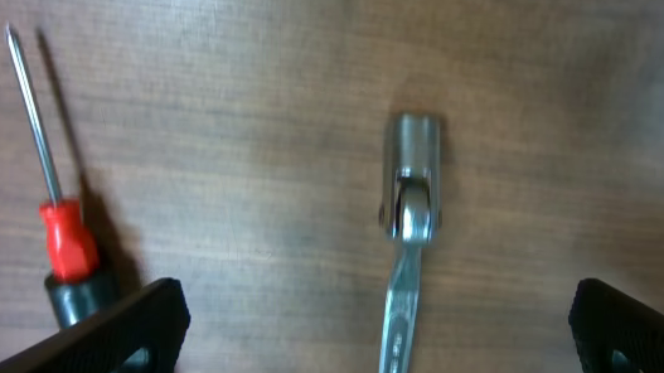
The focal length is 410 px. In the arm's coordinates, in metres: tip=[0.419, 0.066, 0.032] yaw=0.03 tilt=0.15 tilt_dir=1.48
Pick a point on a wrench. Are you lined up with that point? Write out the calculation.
Wrench: at (412, 178)
Spot straight below the gripper: (377, 214)
Offset right in the picture ≈ 0.010 m
Offset up in the picture ≈ 0.021 m
Picture right, in the arm's axes = (cos(yaw), sin(yaw)) = (cos(0.03), sin(0.03)) = (1.000, 0.030)
Picture up, in the arm's axes = (-sin(yaw), cos(yaw)) = (-0.030, 1.000)
Move = offset right × picture right + offset up × picture up = 0.010 × (1.000, 0.030) + 0.021 × (-0.030, 1.000) = (0.009, 0.021) m
Target = tip + move = (0.419, 0.066) + (0.009, 0.021) = (0.428, 0.087) m
Length of the move = √(0.009² + 0.021²) = 0.023 m
Lined up (within 0.02 m)? 0.023 ≥ 0.02, so no
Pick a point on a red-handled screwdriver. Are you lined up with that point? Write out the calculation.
Red-handled screwdriver: at (66, 235)
Spot straight below the gripper: (377, 214)
Offset right in the picture ≈ -0.094 m
Offset up in the picture ≈ -0.001 m
Picture right, in the arm's axes = (cos(yaw), sin(yaw)) = (cos(0.03), sin(0.03)) = (1.000, 0.030)
Picture up, in the arm's axes = (-sin(yaw), cos(yaw)) = (-0.030, 1.000)
Move = offset right × picture right + offset up × picture up = -0.094 × (1.000, 0.030) + (-0.001) × (-0.030, 1.000) = (-0.094, -0.004) m
Target = tip + move = (0.419, 0.066) + (-0.094, -0.004) = (0.325, 0.062) m
Length of the move = √((-0.094)² + (-0.004)²) = 0.094 m
Lined up (within 0.02 m)? 0.094 ≥ 0.02, so no
